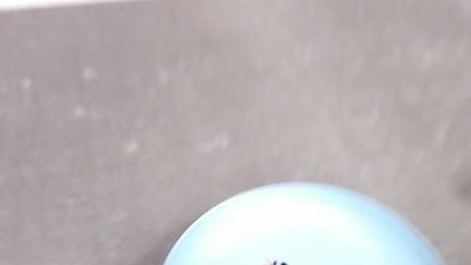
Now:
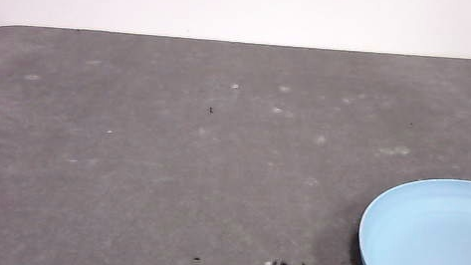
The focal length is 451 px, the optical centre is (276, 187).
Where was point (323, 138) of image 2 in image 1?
[134, 145]
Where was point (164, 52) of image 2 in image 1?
out of view
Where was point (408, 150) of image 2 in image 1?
[229, 139]
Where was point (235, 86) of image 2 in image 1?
[27, 83]
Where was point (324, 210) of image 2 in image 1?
[132, 255]
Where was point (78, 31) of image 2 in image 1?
out of view
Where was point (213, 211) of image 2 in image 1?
out of view
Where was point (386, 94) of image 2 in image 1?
[209, 55]
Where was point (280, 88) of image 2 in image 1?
[83, 73]
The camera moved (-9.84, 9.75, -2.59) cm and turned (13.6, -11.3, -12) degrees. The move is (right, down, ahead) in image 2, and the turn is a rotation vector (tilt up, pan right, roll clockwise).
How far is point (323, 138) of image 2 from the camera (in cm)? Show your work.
Same point in image 1: (134, 145)
Lens distortion: small
Corrected for the turn = (134, 145) rotated by (-13.6, 11.3, 12) degrees = (227, 233)
Disparity in x = 227 - 323 = -96 px
Pixels from centre = 227 - 276 = -49 px
Depth = (focal length * move right - pixels from centre * move ahead) / disparity = (451 * (-9.84) - (-49) * (-2.59)) / (-96) = (-4437.84 - 126.91) / (-96) = -4564.75 / (-96) = 47.5 cm
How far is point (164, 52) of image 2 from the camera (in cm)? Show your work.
Same point in image 1: out of view, so can't triangulate
Estimated depth ≈ 66.2 cm
